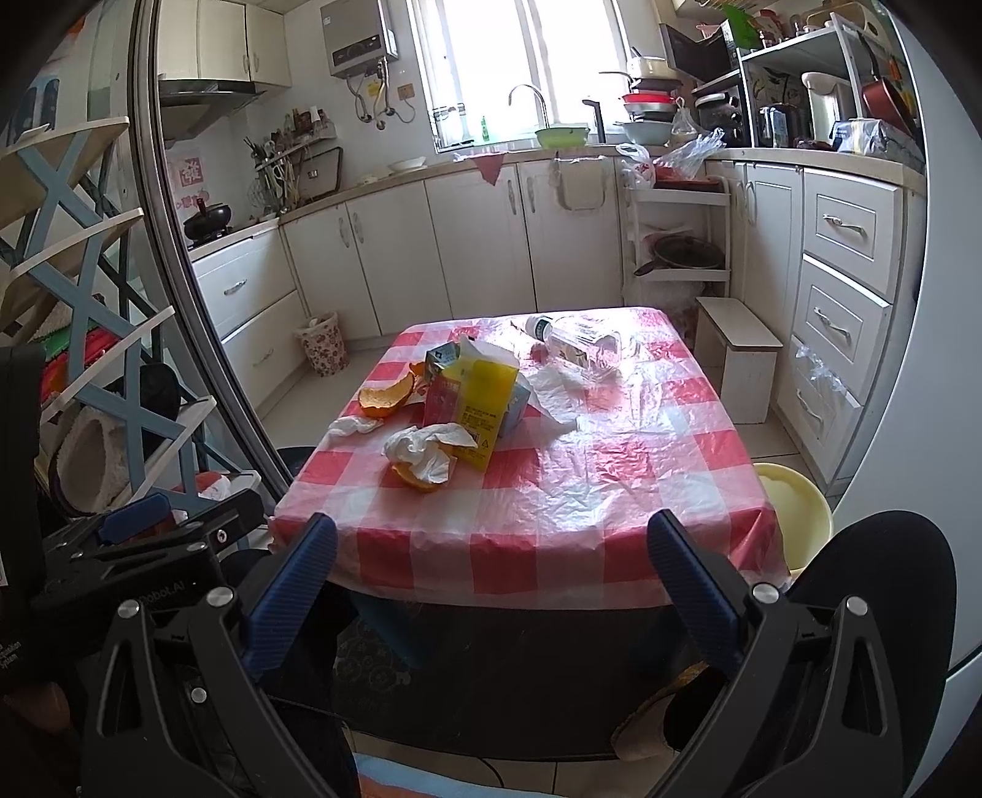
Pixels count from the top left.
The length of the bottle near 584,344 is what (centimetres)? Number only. 15.4
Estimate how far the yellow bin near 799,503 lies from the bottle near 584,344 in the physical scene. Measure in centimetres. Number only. 45.6
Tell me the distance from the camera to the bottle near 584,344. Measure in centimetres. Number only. 47.0
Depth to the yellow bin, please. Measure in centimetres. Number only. 45.5
